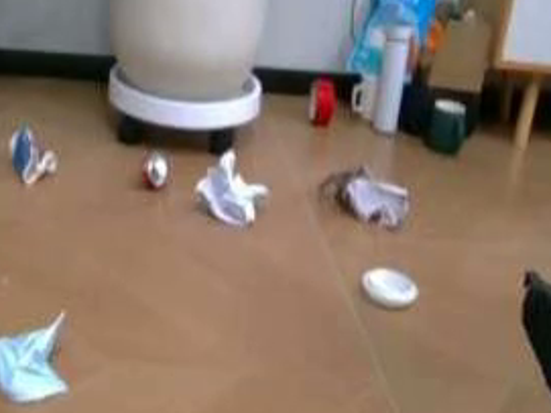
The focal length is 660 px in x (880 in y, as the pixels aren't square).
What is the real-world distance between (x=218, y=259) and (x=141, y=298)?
18.9 centimetres

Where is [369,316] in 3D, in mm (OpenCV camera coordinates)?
(149, 137, 1104)

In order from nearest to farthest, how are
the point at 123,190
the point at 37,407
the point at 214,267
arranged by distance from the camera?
the point at 37,407
the point at 214,267
the point at 123,190

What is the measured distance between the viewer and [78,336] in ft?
3.056

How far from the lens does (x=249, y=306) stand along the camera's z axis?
3.531 feet

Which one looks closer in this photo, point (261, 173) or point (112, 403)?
point (112, 403)

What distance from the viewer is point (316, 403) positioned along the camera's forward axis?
2.956 ft

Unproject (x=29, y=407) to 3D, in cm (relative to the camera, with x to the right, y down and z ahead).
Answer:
(-31.6, 19.4, 79.3)

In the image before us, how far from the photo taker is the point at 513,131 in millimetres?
2058

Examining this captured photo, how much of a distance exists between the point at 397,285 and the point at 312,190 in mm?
385

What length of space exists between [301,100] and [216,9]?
1.972ft

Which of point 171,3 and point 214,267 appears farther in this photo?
point 171,3

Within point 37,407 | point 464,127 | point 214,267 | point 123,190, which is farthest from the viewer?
point 464,127

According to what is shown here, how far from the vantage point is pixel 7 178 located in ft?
4.369

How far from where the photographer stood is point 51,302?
3.251ft

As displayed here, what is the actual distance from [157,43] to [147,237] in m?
0.418

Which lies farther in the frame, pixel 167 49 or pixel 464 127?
pixel 464 127

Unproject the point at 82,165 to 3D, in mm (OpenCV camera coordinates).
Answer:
(-431, -69, 1426)

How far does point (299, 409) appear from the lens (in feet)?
2.901

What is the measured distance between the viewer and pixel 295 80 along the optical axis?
2076 millimetres

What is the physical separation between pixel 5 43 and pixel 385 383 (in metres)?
1.449

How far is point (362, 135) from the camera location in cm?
184.5

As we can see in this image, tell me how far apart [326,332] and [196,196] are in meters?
0.452
